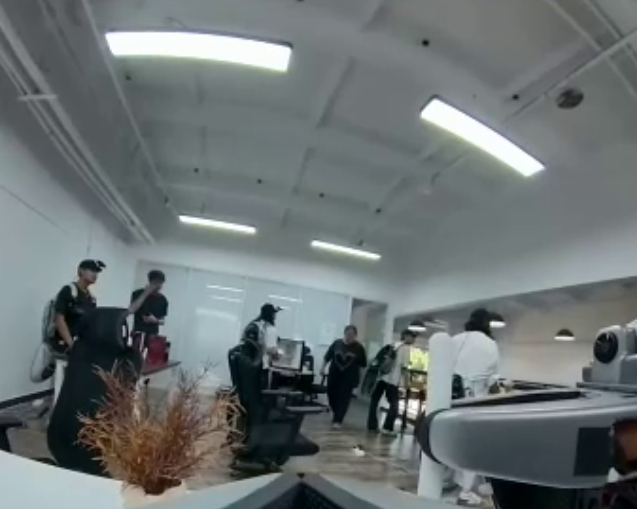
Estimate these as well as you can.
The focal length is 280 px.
How far does the camera sit from the point at column 318, row 207?
5.19 m.
Distance from the point at column 161, row 383 to the point at column 524, row 186?
6.34 m.
Find the dried plant. Give the pixel, then the depth in metres.
column 157, row 436, 0.29 m
